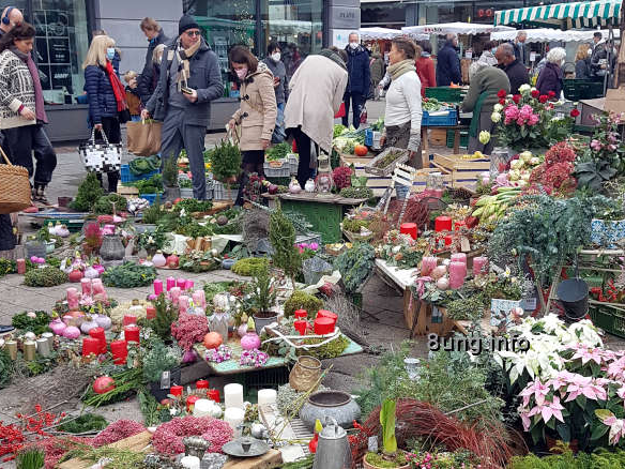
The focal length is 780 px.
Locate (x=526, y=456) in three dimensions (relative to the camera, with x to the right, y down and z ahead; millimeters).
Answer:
(1025, 1066, 3765)

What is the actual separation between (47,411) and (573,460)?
3.06m

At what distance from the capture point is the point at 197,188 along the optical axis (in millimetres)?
9684

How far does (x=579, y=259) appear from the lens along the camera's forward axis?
500 centimetres

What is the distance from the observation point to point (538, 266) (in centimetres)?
471

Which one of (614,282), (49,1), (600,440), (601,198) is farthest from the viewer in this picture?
(49,1)

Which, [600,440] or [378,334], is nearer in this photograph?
[600,440]

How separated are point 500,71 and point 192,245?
5164 mm

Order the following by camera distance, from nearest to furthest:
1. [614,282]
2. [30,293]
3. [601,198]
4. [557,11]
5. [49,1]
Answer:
[601,198], [614,282], [30,293], [49,1], [557,11]

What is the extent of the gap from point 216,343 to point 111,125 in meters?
6.76

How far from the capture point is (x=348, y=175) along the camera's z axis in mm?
8798

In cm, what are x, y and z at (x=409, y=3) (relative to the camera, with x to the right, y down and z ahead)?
(451, -1074, 3651)

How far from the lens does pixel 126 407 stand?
495 cm

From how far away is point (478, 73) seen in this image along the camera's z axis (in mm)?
10850

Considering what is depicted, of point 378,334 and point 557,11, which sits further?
point 557,11

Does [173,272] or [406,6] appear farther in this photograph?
[406,6]

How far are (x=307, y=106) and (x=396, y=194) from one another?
5.79ft

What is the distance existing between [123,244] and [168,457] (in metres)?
4.73

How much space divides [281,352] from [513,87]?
7849mm

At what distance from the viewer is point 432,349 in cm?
473

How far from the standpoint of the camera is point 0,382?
17.1 feet

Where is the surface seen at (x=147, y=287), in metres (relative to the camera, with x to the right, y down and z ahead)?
(-1.57, 0.50, 7.44)

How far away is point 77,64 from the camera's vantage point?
605 inches
